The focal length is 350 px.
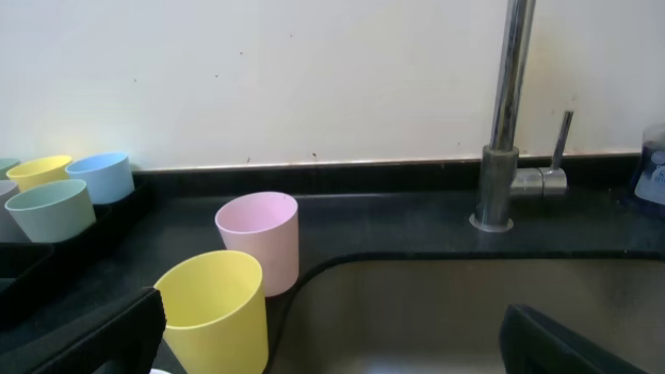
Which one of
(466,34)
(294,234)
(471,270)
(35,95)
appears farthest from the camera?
(35,95)

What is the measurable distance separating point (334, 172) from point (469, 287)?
0.230m

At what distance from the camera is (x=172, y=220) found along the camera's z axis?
1.601 ft

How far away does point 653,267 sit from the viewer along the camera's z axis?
13.87 inches

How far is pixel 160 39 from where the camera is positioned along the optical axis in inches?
17.82

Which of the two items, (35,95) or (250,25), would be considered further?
(35,95)

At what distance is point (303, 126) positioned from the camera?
0.486 m

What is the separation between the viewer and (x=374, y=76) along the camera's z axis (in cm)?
45.0

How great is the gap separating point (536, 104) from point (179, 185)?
0.517 meters

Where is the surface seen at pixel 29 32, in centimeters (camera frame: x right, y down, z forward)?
(-40.4, -20.6, 46.4)

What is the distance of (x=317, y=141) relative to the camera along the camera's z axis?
19.40 inches

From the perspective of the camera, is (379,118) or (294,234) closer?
(294,234)

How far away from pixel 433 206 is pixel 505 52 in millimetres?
200

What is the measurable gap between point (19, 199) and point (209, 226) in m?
0.207

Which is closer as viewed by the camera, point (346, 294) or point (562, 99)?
point (346, 294)

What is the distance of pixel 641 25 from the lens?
41.0 cm

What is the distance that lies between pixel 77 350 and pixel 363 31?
1.428ft

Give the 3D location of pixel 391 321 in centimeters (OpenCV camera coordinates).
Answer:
(6.3, 14.4, 37.1)

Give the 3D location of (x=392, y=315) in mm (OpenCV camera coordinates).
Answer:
(66, 141, 379)

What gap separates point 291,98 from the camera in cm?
47.0

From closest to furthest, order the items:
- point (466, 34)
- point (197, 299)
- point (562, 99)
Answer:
point (197, 299) → point (466, 34) → point (562, 99)

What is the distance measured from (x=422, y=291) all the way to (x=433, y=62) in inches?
10.92

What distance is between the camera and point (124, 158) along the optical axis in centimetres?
48.4
